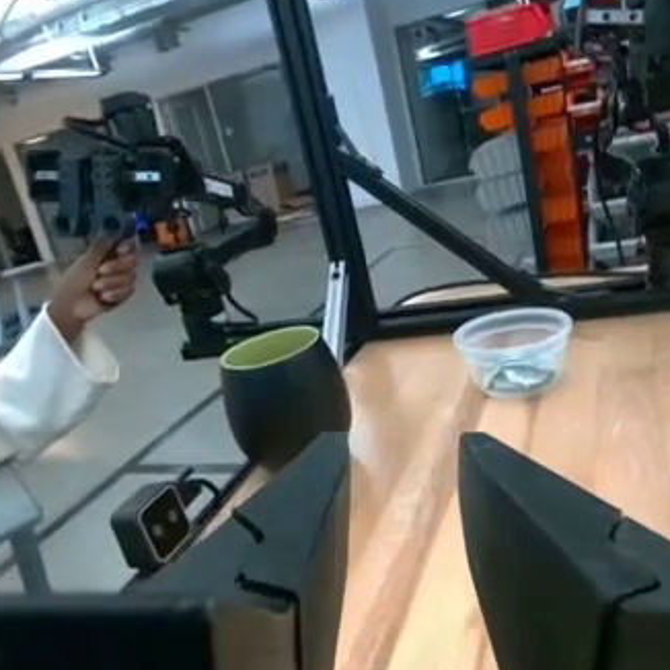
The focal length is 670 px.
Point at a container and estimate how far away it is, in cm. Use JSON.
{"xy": [512, 344], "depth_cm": 64.0}
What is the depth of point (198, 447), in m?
2.79
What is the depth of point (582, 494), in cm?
8.2
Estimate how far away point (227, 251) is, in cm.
88.8
